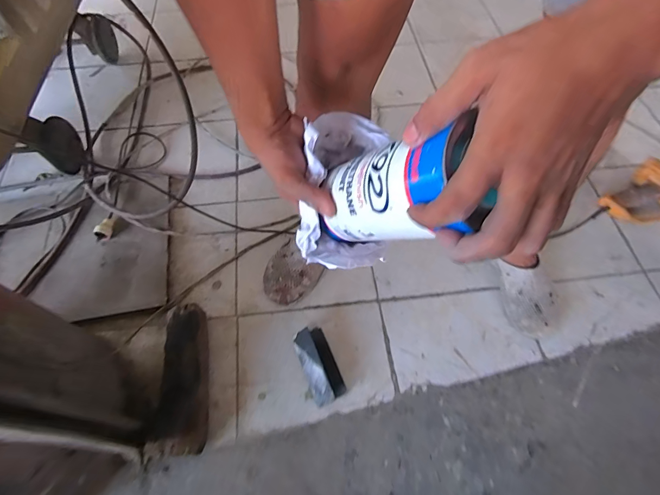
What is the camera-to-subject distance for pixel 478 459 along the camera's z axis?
0.67 meters

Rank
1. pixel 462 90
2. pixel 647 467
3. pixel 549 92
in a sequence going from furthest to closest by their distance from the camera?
pixel 647 467, pixel 462 90, pixel 549 92

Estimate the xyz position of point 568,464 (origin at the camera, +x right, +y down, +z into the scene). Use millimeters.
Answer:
(426, 388, 680)

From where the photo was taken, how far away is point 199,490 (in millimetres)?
639

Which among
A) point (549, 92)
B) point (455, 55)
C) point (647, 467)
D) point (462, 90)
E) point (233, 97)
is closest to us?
point (549, 92)

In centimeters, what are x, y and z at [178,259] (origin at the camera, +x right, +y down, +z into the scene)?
(-34.4, 2.8, 86.5)

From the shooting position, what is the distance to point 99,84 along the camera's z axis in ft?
4.13

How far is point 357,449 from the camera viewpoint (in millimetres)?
684

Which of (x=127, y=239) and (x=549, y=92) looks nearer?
(x=549, y=92)

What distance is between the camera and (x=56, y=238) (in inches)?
34.87

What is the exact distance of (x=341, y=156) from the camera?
1.382 ft

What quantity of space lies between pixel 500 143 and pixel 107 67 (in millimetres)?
1466

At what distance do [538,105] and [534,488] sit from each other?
0.72m

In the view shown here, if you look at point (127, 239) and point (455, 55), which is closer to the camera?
point (127, 239)

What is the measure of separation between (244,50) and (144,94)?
3.329 ft

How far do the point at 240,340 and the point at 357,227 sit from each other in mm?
528

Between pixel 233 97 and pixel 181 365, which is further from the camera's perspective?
pixel 181 365

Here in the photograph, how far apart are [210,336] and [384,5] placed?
652 millimetres

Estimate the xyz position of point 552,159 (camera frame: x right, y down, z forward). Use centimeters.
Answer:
(12.0, -4.7, 20.6)

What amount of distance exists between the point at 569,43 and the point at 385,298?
0.67m

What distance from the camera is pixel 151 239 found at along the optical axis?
2.890ft

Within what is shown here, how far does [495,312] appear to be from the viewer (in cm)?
81.2

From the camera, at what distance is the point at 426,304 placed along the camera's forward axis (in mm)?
820
